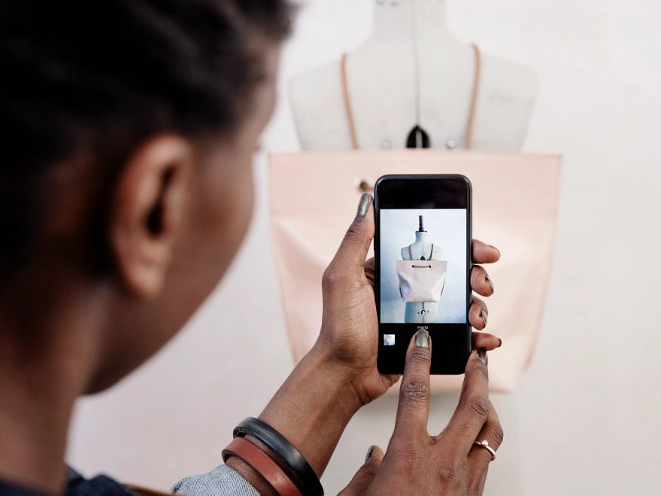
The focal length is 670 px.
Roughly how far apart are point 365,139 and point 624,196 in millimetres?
536

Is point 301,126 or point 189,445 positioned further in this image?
point 189,445

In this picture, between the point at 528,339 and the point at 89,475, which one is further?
the point at 89,475

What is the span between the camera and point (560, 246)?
1087 mm

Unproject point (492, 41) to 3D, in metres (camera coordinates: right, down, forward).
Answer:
(0.26, -0.33, 1.09)

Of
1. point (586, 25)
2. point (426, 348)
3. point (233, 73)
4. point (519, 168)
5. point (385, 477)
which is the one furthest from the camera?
point (586, 25)

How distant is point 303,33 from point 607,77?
1.64 ft

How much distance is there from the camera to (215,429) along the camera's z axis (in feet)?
3.74

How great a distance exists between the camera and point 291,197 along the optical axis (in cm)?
77

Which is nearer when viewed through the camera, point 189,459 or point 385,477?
point 385,477

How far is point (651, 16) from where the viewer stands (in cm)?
108

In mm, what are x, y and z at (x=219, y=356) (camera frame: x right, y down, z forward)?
(-187, 184, 1142)

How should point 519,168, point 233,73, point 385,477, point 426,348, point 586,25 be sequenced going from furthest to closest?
point 586,25 > point 519,168 > point 426,348 > point 385,477 > point 233,73

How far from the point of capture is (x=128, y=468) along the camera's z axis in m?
1.19

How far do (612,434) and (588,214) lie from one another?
14.1 inches

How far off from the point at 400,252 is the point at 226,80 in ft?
1.11

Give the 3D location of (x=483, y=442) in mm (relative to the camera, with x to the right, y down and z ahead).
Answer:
(112, 143, 494)

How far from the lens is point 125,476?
1.19 m

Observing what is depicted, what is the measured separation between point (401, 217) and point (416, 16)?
31cm

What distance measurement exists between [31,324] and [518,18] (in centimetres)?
100

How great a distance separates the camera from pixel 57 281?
27cm

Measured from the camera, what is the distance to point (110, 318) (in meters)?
0.30

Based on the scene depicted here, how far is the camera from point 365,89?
771 mm
